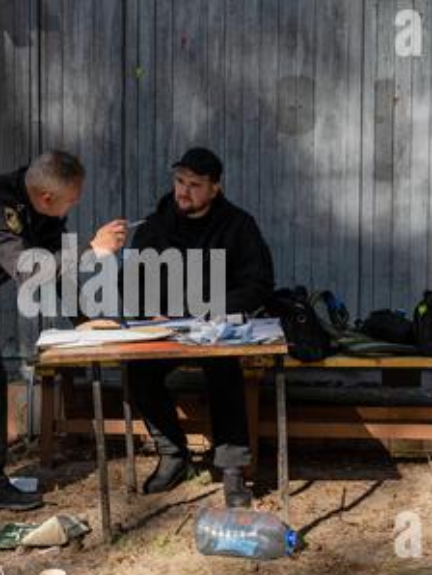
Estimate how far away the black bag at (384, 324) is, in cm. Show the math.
Edges: (360, 323), (414, 329)
Physical size: about 31.6 cm
Apparent size = sqrt((414 - 360)^2 + (329 - 323)^2) = 54 px
Focal length: about 940 px
Distance = focal length * physical size / apparent size = 940 * 31.6 / 54 = 550.1 cm
